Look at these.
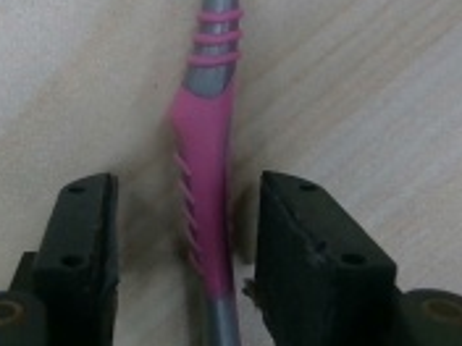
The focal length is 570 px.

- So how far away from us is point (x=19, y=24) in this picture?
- Approx. 3.8 in.
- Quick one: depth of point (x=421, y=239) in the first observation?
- Approx. 4.8 in.
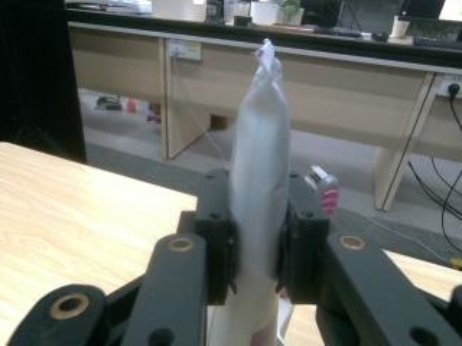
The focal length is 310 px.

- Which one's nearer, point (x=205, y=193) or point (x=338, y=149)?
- Point (x=205, y=193).
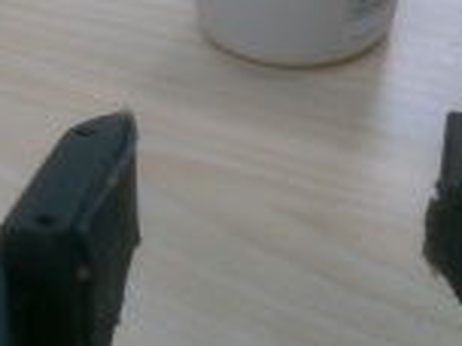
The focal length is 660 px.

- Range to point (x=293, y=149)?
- Approx. 7.3 in.
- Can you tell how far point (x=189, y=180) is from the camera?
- Approx. 7.1 in.
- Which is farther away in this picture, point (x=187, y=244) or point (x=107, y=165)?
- Point (x=187, y=244).
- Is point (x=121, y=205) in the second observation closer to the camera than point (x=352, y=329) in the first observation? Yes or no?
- No.
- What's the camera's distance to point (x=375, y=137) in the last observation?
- Approx. 7.5 in.
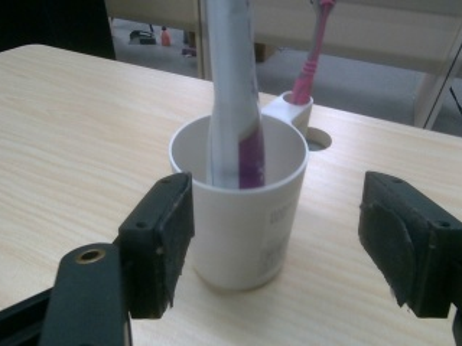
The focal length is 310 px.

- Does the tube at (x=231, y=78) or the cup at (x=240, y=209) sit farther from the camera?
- The cup.
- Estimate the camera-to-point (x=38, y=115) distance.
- Approx. 15.0 in.
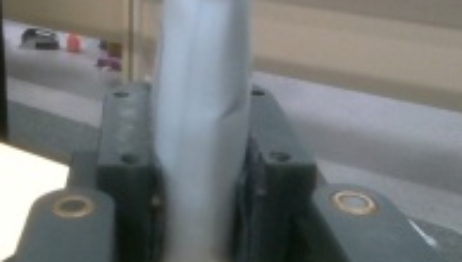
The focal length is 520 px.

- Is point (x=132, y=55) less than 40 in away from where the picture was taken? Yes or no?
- No.
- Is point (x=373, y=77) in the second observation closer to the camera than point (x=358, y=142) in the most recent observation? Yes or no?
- Yes.
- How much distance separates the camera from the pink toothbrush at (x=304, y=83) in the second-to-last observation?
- Approx. 7.7 in.
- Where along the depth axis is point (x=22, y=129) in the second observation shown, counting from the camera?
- Approx. 50.6 in.
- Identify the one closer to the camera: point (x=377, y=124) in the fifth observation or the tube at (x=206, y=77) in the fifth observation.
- The tube at (x=206, y=77) in the fifth observation.
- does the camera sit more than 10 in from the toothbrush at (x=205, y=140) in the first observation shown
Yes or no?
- No.
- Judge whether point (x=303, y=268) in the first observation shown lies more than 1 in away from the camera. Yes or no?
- Yes.
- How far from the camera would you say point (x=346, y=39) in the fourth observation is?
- Approx. 50.3 in.
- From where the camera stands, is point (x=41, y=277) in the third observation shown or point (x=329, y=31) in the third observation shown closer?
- Point (x=41, y=277) in the third observation shown.
